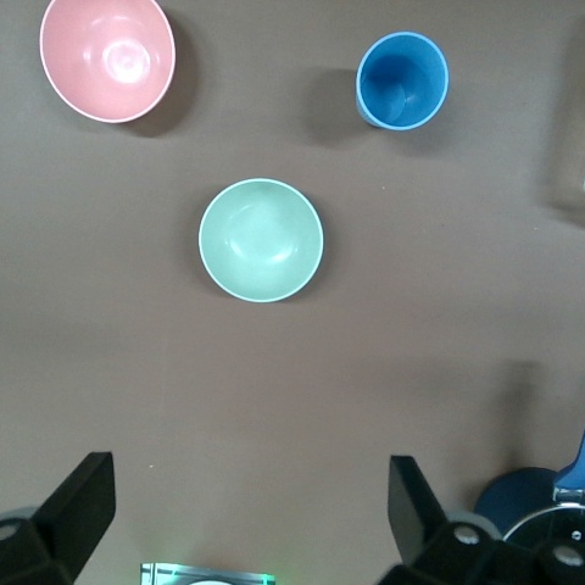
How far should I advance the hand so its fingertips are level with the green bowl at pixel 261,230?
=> 0.402m
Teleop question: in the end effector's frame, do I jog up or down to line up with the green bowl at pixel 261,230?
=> up
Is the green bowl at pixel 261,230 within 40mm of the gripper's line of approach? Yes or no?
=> no
